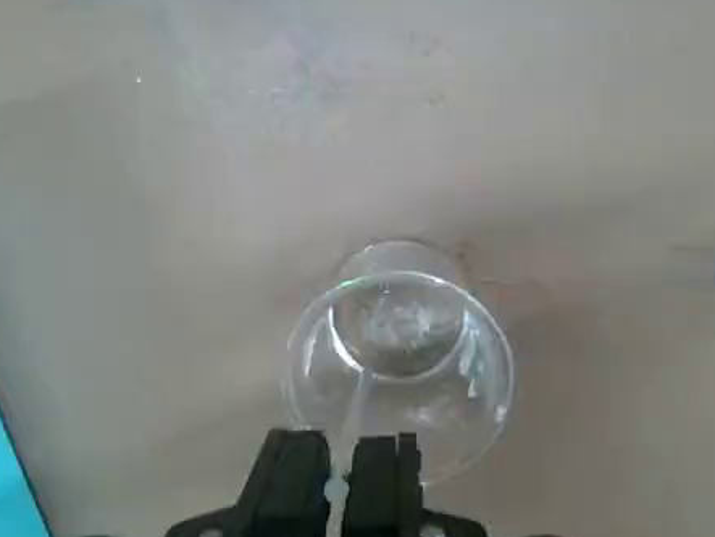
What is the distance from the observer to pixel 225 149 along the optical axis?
29.6 cm

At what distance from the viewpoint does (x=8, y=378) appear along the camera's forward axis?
12.85 inches

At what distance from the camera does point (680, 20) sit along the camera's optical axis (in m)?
0.272

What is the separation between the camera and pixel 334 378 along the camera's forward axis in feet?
0.993

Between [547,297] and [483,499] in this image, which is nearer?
[547,297]

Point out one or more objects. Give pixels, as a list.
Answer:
- glass rod (357,402)

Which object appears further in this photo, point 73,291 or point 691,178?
point 73,291

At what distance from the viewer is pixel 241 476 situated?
327mm

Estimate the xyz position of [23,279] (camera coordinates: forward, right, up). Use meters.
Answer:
(0.316, -0.166, -0.006)

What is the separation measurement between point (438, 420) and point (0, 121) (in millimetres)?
252

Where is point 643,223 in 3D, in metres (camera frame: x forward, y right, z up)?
(0.289, 0.135, 0.021)

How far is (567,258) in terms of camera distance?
29.5 centimetres

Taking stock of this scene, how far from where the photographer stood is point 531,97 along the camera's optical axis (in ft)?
0.927

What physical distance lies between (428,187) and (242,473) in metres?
0.175

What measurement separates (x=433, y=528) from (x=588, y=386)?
0.228 meters

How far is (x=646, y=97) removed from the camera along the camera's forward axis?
0.279 m

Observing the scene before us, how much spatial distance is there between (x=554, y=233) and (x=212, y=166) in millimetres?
165
